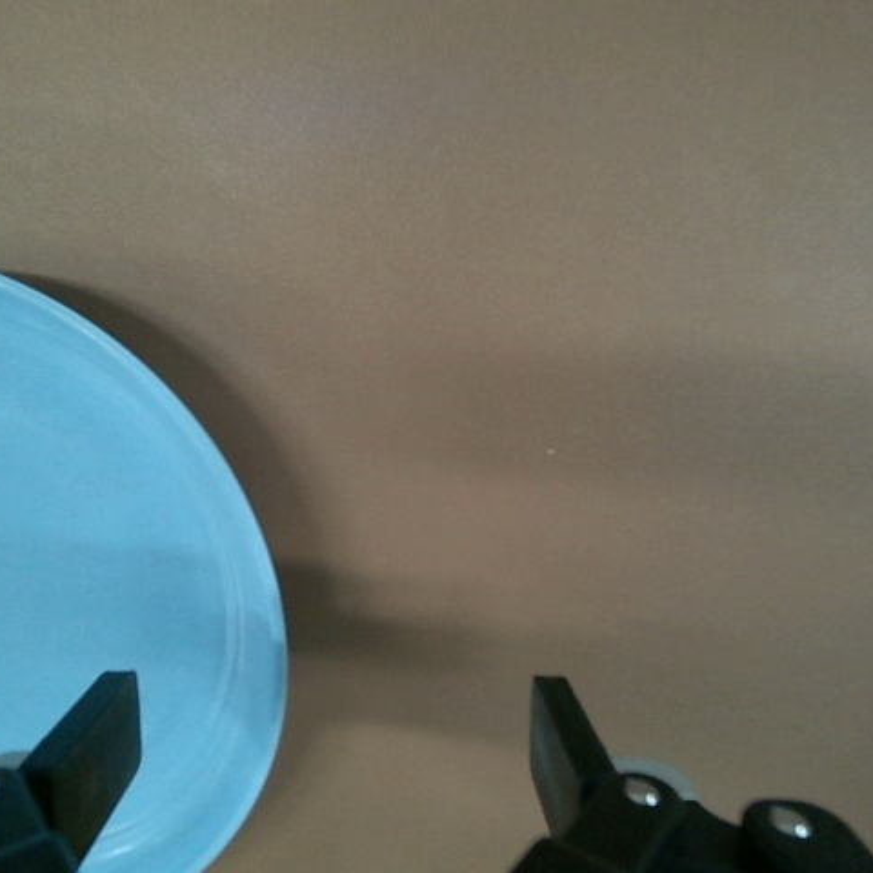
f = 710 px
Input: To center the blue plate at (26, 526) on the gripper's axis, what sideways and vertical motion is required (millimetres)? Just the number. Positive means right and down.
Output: (-89, -32)
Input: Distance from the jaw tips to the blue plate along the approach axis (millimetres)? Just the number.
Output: 35
